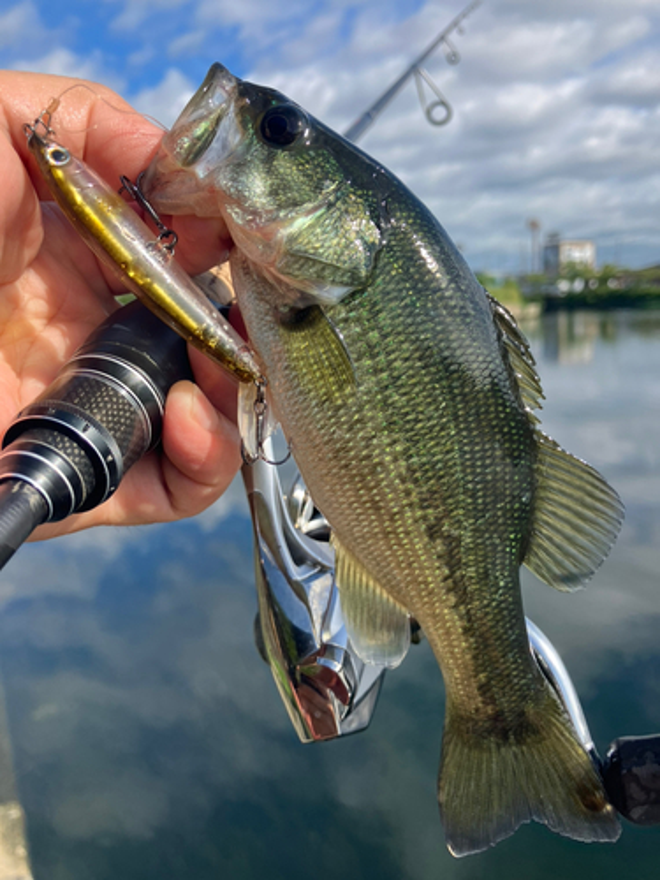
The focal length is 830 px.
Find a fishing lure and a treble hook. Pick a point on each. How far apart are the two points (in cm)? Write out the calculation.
Fishing lure: at (138, 250), depth ≈ 18.5 cm
Treble hook: at (261, 430), depth ≈ 19.9 cm
Offset in the image plane ≈ 4.8 cm
Depth offset = 19.9 - 18.5 = 1.4 cm
Distance = sqrt(offset in the image plane^2 + depth offset^2) = sqrt(4.8^2 + 1.4^2) = 5.0 cm
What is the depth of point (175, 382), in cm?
21.1
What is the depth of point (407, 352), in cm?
19.0
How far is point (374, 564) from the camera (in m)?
0.200
